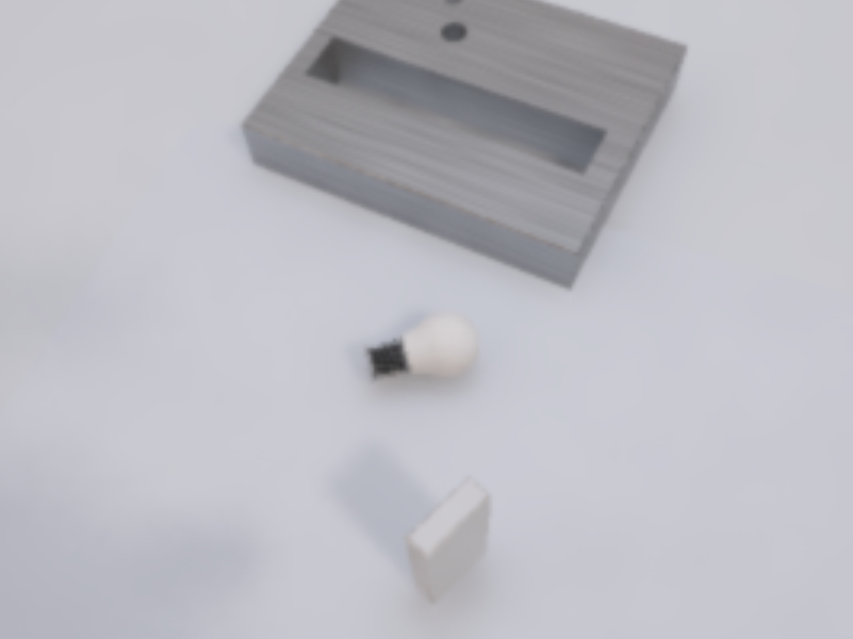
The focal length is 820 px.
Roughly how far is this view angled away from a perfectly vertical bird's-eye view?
31 degrees

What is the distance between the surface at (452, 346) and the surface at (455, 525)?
7.3 centimetres

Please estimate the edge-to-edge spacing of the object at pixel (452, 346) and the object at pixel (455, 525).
4.8 centimetres

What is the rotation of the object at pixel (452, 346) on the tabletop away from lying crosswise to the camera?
15 degrees

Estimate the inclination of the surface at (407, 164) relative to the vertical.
90 degrees

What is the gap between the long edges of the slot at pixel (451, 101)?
2.1 centimetres

